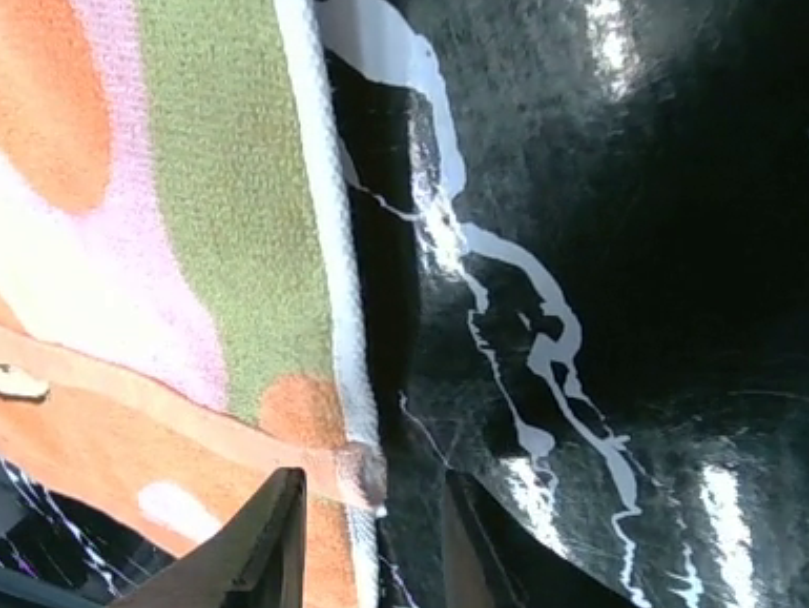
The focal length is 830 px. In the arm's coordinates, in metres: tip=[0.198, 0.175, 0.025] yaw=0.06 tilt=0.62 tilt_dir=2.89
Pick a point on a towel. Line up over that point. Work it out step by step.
Towel: pixel (17, 106)
Going straight down, the gripper lands at: (422, 437)
Offset right in the picture ≈ -0.089 m
Offset up in the picture ≈ 0.050 m
Picture right, in the arm's axes = (cos(yaw), sin(yaw)) = (cos(0.06), sin(0.06)) = (0.998, 0.060)
Picture up, in the arm's axes = (-sin(yaw), cos(yaw)) = (-0.060, 0.998)
Move = offset right * picture right + offset up * picture up = -0.089 * (0.998, 0.060) + 0.050 * (-0.060, 0.998) = (-0.092, 0.045) m
Goal = tip + move = (0.198, 0.175) + (-0.092, 0.045) = (0.106, 0.220) m
Distance to move = sqrt((-0.092)^2 + 0.045^2) = 0.102 m
Lined up already (within 0.02 m)? 0.102 >= 0.02, so no
